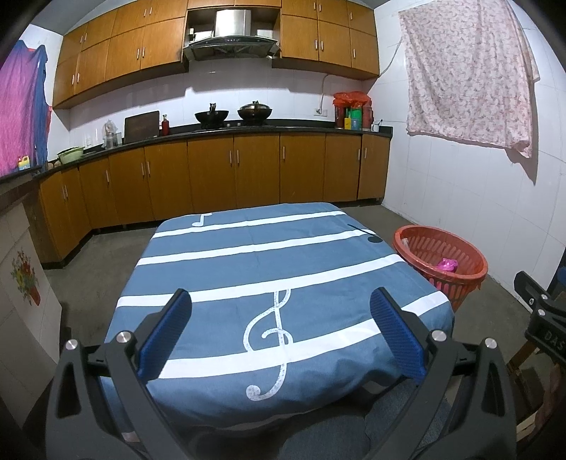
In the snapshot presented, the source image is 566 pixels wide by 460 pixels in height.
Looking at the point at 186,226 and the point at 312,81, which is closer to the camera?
the point at 186,226

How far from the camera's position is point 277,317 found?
273 millimetres

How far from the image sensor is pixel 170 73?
1.487m

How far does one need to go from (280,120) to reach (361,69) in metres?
1.036

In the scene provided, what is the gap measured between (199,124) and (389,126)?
189.3 centimetres

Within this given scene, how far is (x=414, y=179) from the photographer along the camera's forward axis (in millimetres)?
1649

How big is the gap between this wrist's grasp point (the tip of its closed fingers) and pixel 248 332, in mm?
155

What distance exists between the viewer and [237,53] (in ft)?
4.938

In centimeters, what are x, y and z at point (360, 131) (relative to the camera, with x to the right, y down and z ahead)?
(71.6, -91.9, 174.8)

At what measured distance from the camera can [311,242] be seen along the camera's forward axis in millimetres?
463

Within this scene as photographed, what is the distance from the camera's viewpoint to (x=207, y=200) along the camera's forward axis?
5.556 ft

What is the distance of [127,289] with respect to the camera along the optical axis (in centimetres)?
29.8

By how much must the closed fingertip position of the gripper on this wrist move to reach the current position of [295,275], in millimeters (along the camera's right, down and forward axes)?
(21, 38, 229)

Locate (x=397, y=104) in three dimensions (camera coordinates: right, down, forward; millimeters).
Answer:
(1106, -1227, 1616)

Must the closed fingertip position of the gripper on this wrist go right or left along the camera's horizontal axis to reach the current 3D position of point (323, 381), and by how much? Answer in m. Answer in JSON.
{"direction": "right", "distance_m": 0.044}

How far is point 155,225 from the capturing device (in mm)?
1691

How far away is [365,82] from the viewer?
194.8 cm

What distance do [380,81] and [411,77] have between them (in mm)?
504

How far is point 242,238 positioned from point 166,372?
335 millimetres

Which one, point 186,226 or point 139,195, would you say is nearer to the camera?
point 186,226

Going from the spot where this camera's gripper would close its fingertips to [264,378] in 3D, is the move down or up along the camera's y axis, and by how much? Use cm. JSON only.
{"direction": "down", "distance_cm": 11.9}

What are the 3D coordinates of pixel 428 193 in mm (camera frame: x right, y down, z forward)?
(1230, -323, 1513)

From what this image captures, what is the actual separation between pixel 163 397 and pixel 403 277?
39.2cm

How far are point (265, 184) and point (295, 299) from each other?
1.550m

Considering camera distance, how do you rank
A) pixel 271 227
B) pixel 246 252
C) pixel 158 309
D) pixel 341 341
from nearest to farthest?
pixel 341 341 < pixel 158 309 < pixel 246 252 < pixel 271 227

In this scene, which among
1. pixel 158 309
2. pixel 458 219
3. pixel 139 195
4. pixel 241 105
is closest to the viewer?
pixel 158 309

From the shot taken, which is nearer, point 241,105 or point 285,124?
point 241,105
